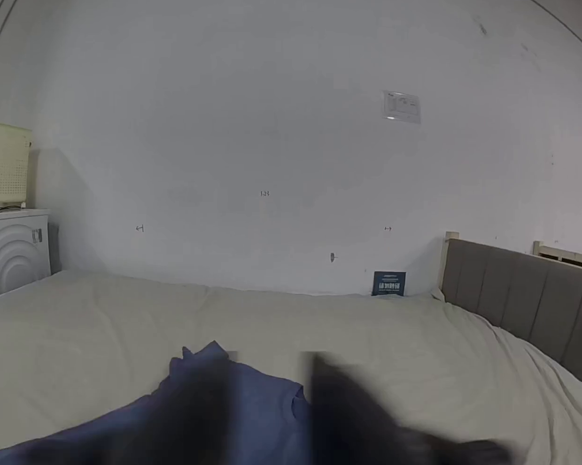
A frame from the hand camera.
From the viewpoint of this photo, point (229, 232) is 1.24 metres away.
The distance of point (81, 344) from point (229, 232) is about 0.82 metres.
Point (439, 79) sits 1.21 metres from the camera.
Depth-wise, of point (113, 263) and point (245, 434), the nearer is point (245, 434).
